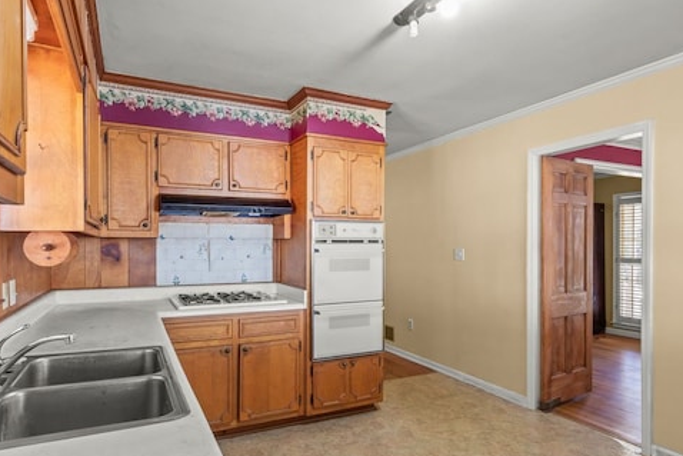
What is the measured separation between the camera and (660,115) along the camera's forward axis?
107 inches

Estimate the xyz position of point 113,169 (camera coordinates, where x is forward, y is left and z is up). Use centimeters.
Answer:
(286, 162, 41)

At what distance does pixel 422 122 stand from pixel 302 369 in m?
2.46

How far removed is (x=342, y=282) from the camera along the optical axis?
3208mm

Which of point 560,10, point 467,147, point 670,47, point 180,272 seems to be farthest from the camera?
point 467,147

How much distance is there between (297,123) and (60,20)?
6.94 ft

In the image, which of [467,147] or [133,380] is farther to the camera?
[467,147]

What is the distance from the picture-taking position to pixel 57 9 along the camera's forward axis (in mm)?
1268

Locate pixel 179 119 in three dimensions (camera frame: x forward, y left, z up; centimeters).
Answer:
(310, 123, 82)

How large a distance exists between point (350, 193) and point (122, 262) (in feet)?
6.02

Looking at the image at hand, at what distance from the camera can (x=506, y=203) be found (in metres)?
3.68

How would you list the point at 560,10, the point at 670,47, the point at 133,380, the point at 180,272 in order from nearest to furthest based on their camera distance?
the point at 133,380 < the point at 560,10 < the point at 670,47 < the point at 180,272

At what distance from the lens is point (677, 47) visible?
8.32 feet

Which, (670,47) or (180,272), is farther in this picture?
(180,272)

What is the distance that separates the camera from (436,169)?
4.46 metres

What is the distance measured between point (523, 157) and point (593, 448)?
7.24 feet

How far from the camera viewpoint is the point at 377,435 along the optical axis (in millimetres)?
2850

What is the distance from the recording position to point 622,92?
9.58 ft

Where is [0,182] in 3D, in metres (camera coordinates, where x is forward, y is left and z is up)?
(0.67, 0.57, 0.08)

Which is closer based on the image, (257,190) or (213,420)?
(213,420)

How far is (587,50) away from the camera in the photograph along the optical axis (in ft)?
8.40

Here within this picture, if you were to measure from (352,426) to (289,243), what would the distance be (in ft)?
4.91

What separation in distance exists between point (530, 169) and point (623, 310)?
409 centimetres
